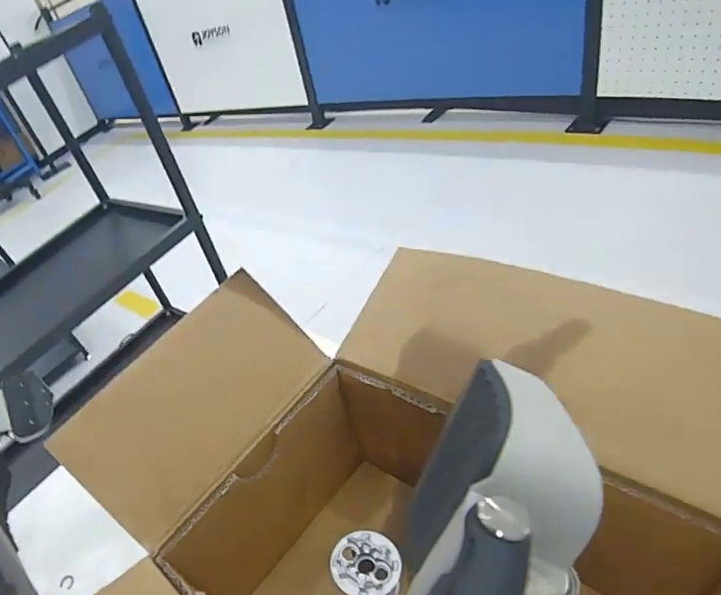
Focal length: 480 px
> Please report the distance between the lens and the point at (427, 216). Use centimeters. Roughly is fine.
Approximately 201 cm.
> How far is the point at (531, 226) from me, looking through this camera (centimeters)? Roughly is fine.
Approximately 184 cm.
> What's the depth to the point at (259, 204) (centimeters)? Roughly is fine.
Approximately 238 cm.
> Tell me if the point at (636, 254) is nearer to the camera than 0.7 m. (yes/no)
No.
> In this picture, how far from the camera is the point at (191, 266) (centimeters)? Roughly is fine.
Approximately 194 cm.
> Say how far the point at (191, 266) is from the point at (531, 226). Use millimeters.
Approximately 1288 mm.
